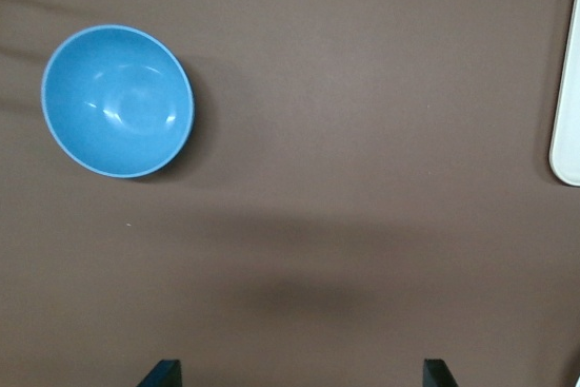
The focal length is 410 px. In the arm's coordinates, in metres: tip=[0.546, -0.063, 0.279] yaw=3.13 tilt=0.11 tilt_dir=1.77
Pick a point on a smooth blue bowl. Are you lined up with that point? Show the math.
Smooth blue bowl: pixel (117, 93)
Where the gripper would land: (313, 218)
Offset right in the image ≈ -0.190 m
Offset up in the image ≈ 0.135 m
Image right, in the arm's axes = (cos(yaw), sin(yaw)) = (cos(3.13), sin(3.13)) = (-1.000, 0.012)
Image up, in the arm's axes = (-sin(yaw), cos(yaw)) = (-0.012, -1.000)
Move = offset right · image right + offset up · image up = -0.190 · (-1.000, 0.012) + 0.135 · (-0.012, -1.000) = (0.188, -0.137) m
Goal = tip + move = (0.546, -0.063) + (0.188, -0.137) = (0.734, -0.200) m
Length of the move = √(0.188² + (-0.137)²) = 0.233 m
Lined up (within 0.02 m)? 0.233 ≥ 0.02, so no
